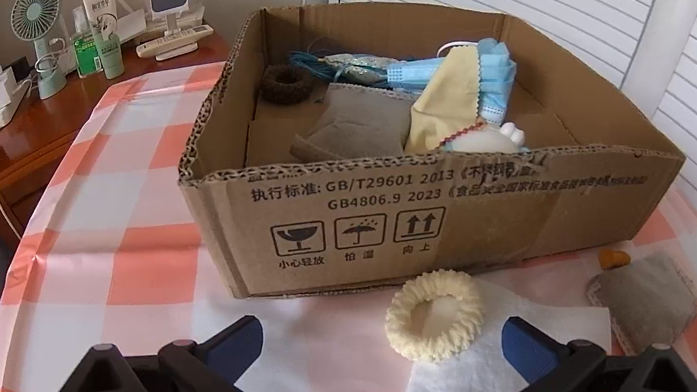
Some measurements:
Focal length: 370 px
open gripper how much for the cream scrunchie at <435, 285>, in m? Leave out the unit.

0.042

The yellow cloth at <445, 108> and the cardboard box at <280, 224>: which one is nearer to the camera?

cardboard box

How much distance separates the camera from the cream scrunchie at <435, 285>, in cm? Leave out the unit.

15.9

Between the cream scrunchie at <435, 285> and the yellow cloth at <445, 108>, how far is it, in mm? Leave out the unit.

125

